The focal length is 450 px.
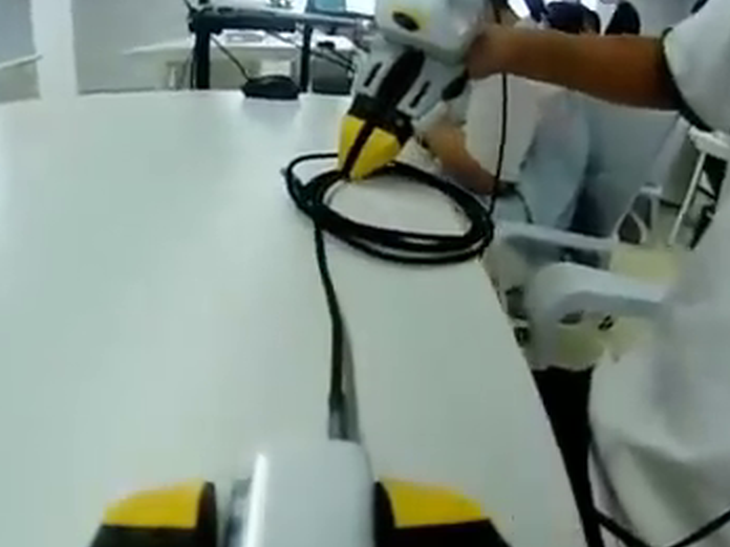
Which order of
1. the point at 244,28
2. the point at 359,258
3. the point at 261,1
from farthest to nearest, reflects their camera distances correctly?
1. the point at 261,1
2. the point at 244,28
3. the point at 359,258

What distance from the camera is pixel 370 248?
0.27 meters

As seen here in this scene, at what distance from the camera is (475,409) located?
0.17m

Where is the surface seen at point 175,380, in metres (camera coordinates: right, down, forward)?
(-0.075, 0.043, 0.162)

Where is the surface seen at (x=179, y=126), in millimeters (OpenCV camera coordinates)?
(-217, -179, 475)

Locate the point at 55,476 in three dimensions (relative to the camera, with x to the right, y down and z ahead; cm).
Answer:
(-10.3, 7.1, 11.2)

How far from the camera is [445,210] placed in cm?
34.0

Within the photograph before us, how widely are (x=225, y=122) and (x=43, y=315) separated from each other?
39.3 centimetres

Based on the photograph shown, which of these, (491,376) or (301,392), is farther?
(491,376)

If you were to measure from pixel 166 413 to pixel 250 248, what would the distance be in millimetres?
128

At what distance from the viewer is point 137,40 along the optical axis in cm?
401.2

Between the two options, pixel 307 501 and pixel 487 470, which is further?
pixel 487 470

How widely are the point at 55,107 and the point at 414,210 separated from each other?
2.117ft

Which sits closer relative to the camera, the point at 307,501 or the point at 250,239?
the point at 307,501

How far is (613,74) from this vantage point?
1.190ft

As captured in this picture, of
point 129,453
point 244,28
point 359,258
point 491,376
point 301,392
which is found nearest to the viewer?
point 129,453

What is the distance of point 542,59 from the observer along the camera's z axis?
35.8 centimetres

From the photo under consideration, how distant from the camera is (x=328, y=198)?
0.33m

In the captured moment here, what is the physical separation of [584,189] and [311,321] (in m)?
0.87

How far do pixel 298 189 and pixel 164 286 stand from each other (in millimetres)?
130

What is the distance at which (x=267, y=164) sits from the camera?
38.2 centimetres

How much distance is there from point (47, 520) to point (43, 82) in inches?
182.66

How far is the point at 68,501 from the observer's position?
0.347 ft
